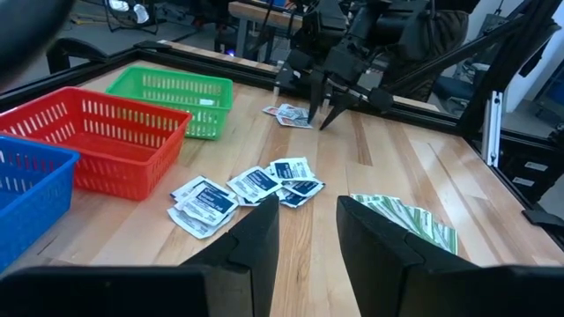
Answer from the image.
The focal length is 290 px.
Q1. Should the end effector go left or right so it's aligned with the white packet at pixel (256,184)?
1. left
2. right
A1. 1. left

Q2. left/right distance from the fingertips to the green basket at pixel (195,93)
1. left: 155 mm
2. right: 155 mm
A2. 1. left: 155 mm

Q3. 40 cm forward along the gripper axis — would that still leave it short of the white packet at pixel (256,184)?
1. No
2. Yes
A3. 1. No

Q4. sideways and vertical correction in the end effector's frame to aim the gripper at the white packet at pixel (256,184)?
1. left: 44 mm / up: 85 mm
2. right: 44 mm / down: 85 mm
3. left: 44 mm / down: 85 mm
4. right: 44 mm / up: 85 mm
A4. 3. left: 44 mm / down: 85 mm

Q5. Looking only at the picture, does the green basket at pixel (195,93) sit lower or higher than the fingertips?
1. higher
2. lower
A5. 1. higher

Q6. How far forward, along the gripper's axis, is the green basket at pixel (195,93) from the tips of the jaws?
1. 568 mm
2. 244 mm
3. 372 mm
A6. 3. 372 mm

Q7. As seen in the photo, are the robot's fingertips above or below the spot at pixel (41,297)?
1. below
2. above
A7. 2. above

